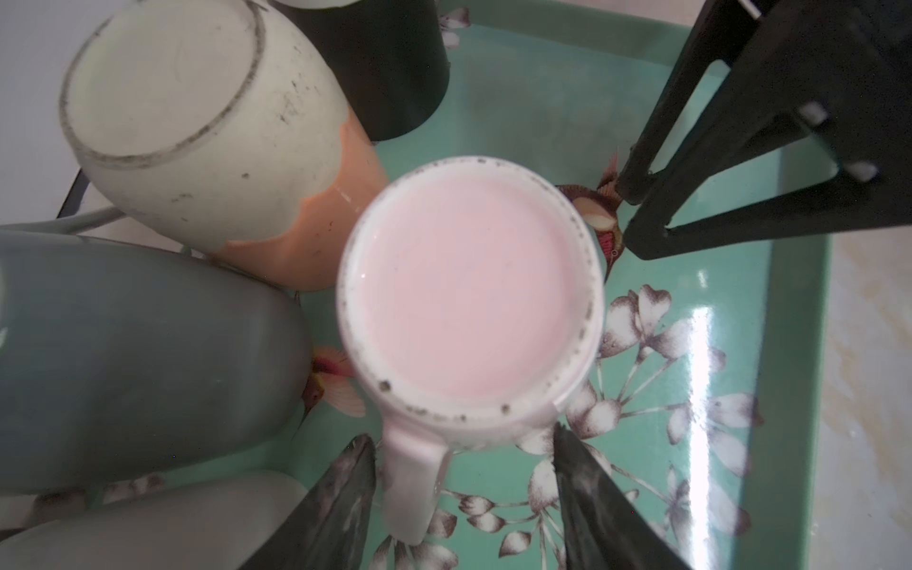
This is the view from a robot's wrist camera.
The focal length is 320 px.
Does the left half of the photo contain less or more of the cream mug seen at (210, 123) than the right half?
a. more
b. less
a
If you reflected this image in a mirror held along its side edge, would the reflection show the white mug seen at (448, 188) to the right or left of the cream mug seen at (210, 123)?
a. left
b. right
a
